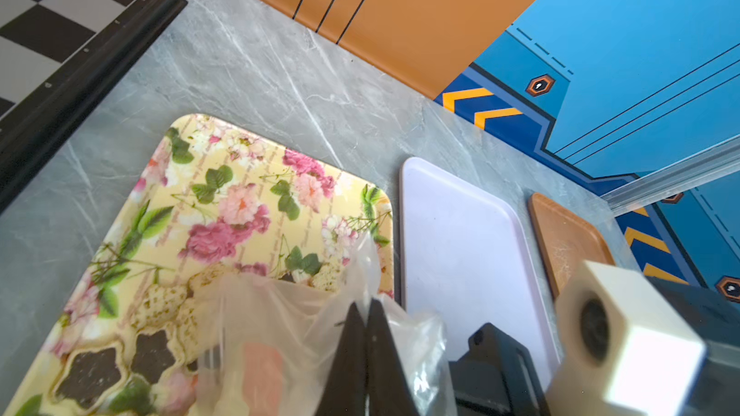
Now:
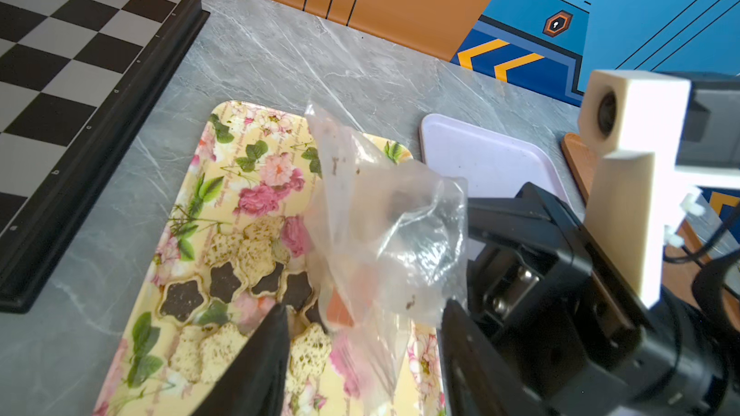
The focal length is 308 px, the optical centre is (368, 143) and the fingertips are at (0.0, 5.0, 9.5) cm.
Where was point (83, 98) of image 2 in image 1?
out of view
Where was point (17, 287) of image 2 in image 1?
out of view
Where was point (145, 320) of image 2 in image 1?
[32, 406]
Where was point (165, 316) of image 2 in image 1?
[63, 400]
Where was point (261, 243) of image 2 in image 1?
[209, 304]
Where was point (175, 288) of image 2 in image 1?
[83, 359]
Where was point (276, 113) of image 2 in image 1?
[249, 135]
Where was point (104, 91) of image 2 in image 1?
[30, 83]
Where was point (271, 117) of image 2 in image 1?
[242, 139]
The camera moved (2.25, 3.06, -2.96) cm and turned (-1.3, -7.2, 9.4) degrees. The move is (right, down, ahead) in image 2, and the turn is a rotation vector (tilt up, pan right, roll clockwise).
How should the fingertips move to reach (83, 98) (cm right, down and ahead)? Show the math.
Same point in image 1: out of view, so can't triangulate
Estimated depth ≈ 22.7 cm
Right of the camera ≈ -21.0 cm
Down from the camera ≈ -3.1 cm
Offset = (right, down, depth) - fingertips = (-21.0, -3.1, 22.7) - (0.0, 5.0, 9.5) = (-21.0, -8.1, 13.2) cm
Would the fingertips close on that exact spot? no
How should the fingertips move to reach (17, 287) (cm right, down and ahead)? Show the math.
Same point in image 1: out of view, so can't triangulate
Estimated depth ≈ 17.9 cm
Right of the camera ≈ -20.4 cm
Down from the camera ≈ 7.9 cm
Offset = (right, down, depth) - fingertips = (-20.4, 7.9, 17.9) - (0.0, 5.0, 9.5) = (-20.4, 2.9, 8.4) cm
Would the fingertips close on that exact spot? no
